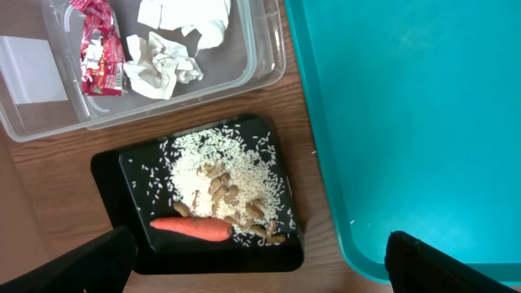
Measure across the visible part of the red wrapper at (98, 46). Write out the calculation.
Actual span ~ 5.4 cm
Edges: (80, 49), (121, 44)
Span in the image = sqrt((121 - 80)**2 + (49 - 44)**2) = 41 px
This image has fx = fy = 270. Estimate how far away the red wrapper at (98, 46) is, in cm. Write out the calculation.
Depth = focal length * actual span / span in the image = 270 * 5.4 / 41 = 35.6 cm
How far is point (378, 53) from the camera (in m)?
0.253
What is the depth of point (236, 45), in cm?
29.8
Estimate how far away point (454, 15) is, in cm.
22.8
